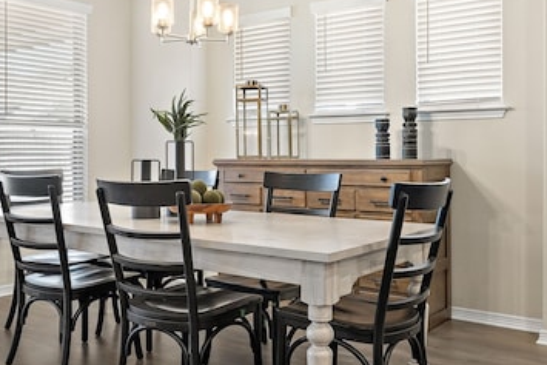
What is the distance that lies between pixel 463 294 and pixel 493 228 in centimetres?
51

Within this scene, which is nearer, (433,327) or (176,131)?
(176,131)

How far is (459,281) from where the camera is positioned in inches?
176

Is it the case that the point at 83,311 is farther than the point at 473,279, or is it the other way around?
the point at 473,279

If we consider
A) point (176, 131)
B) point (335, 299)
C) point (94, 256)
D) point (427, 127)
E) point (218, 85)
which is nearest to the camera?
point (335, 299)

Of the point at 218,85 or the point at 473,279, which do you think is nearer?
the point at 473,279

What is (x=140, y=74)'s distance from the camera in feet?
19.7

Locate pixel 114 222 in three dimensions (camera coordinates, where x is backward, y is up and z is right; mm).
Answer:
(-3109, -195, -774)

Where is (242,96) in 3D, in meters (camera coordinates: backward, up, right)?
(-5.44, 0.73, -0.26)

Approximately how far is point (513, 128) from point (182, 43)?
115 inches

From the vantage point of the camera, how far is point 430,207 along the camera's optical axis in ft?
8.51

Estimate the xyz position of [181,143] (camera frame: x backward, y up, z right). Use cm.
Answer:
(-305, 18, -44)

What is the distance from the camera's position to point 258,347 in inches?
118

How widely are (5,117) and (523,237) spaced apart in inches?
153

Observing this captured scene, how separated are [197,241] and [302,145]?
2692 millimetres

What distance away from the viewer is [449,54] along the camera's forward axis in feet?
14.6

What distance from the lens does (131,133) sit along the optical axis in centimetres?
611

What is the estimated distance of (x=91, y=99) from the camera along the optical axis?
5.73 meters

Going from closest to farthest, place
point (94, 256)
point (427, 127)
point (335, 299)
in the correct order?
1. point (335, 299)
2. point (94, 256)
3. point (427, 127)

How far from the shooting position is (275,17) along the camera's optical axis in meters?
5.26

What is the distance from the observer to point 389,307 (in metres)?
2.47

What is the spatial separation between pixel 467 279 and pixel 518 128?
105 centimetres

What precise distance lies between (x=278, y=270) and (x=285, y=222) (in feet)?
2.63
